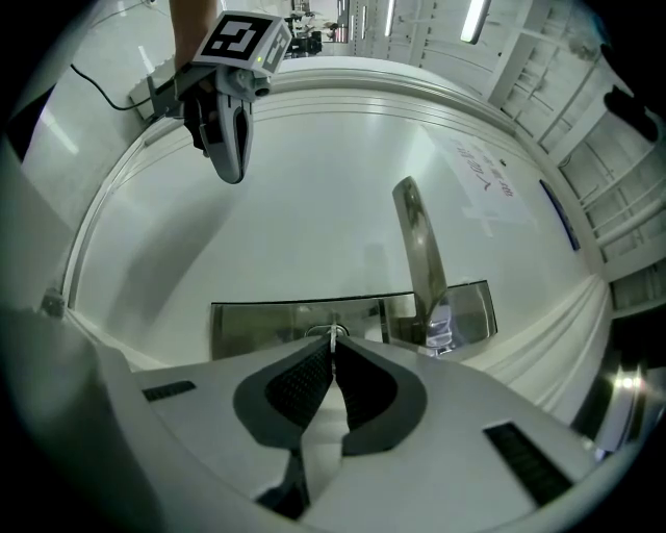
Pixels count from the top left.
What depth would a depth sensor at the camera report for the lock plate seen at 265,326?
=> The depth is 14.2 cm.
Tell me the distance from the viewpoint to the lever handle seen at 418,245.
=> 10.7 cm or so.
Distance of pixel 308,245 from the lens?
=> That's 18.0 cm.
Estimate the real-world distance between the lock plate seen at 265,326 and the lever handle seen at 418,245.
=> Somewhere around 15.4 cm.
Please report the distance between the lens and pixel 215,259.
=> Somewhere near 17.3 cm.
